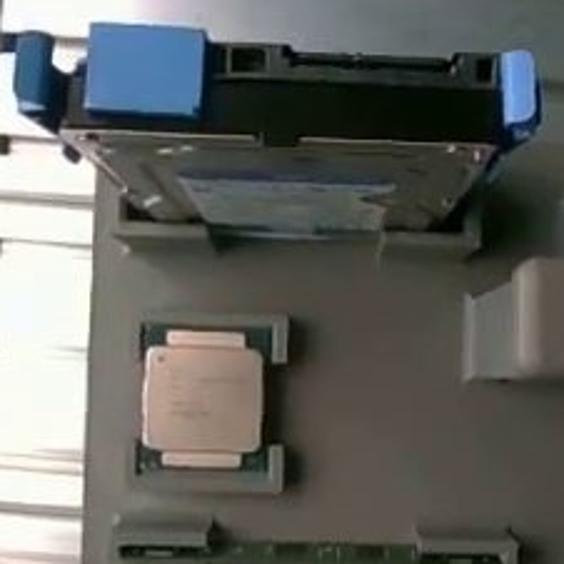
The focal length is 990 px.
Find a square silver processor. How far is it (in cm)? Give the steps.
Location: (198, 388)
Edge pixels: (142, 402), (262, 408)
Size in the image = sqrt((262 - 142)**2 + (408 - 402)**2) = 120 px
Actual size ~ 4.3 cm
Depth = focal length * actual size / size in the image = 990 * 4.3 / 120 = 35.5 cm
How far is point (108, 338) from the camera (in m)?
0.369
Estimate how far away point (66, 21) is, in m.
0.379
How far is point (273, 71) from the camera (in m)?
0.223
